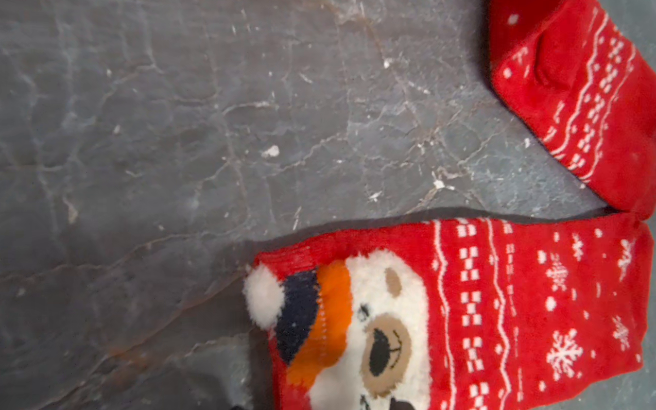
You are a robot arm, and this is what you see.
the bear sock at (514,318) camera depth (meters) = 0.148
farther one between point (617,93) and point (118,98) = point (617,93)
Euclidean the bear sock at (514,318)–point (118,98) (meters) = 0.162
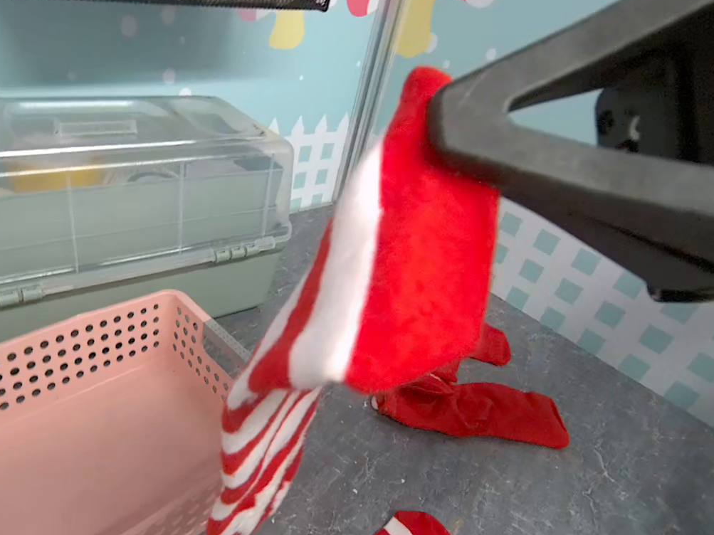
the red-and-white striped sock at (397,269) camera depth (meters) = 0.102
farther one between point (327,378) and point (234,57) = point (234,57)
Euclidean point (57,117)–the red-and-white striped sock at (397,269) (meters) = 0.482
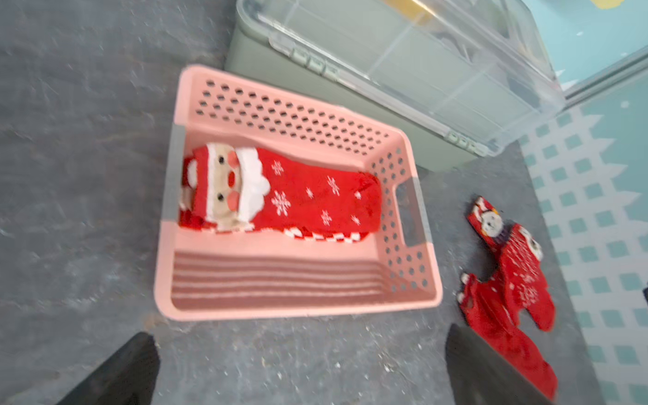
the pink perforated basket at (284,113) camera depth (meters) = 0.353
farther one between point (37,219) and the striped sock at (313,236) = striped sock at (313,236)
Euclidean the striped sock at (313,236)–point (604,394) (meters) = 0.687
